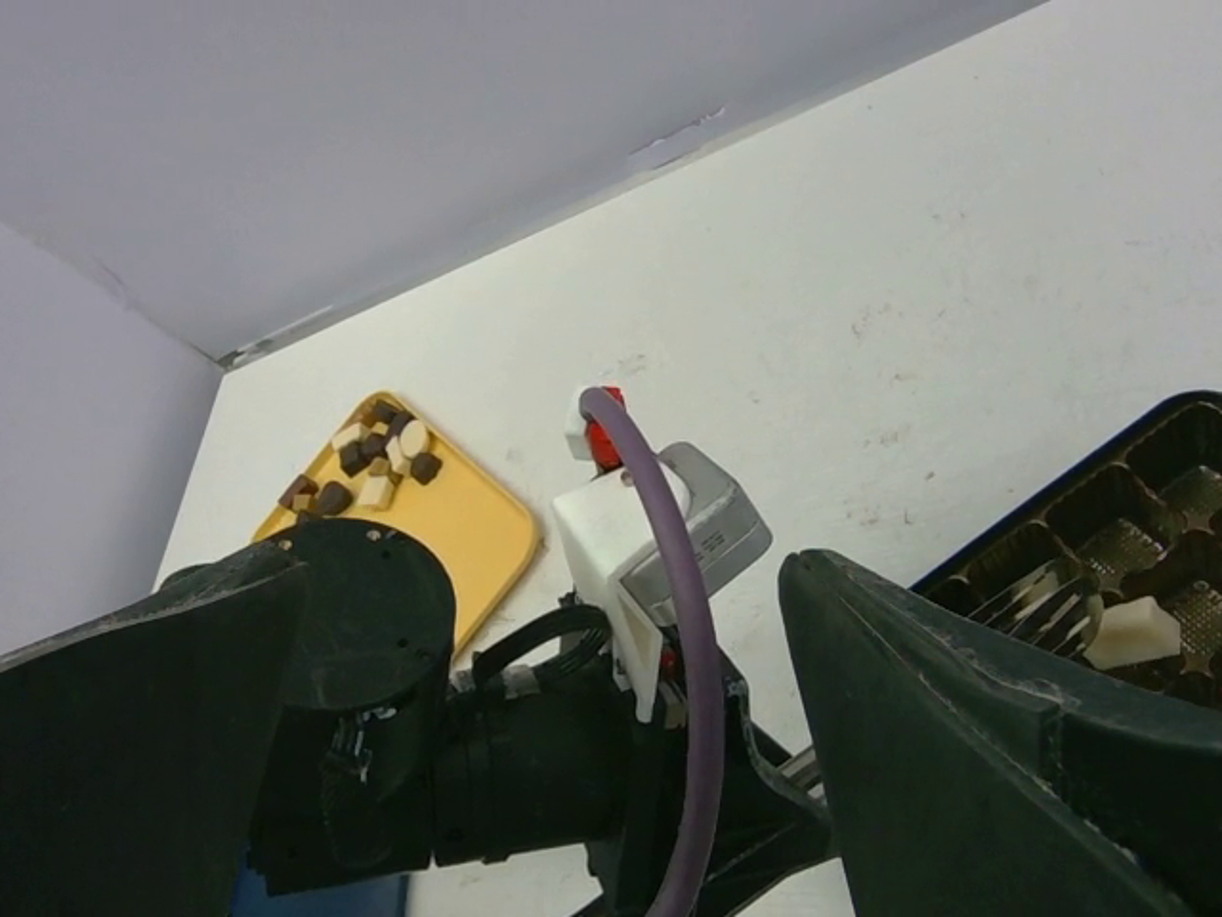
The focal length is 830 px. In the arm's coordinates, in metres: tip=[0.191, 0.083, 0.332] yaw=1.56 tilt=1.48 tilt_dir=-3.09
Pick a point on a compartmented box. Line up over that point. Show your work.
Compartmented box: at (1211, 516)
Spot straight below the gripper: (943, 830)
Offset right in the image ≈ 0.146 m
Offset up in the image ≈ 0.111 m
Image right, in the arm's axes = (cos(yaw), sin(yaw)) = (cos(1.56), sin(1.56)) = (0.011, 1.000)
Image up, in the arm's axes = (-sin(yaw), cos(yaw)) = (-1.000, 0.011)
Move = offset right · image right + offset up · image up = 0.146 · (0.011, 1.000) + 0.111 · (-1.000, 0.011) = (-0.109, 0.147) m
New position = tip + move = (0.191, 0.083) + (-0.109, 0.147) = (0.082, 0.230) m
Distance to move = √((-0.109)² + 0.147²) = 0.183 m
Lined up to begin with (within 0.02 m)? 0.183 ≥ 0.02, so no
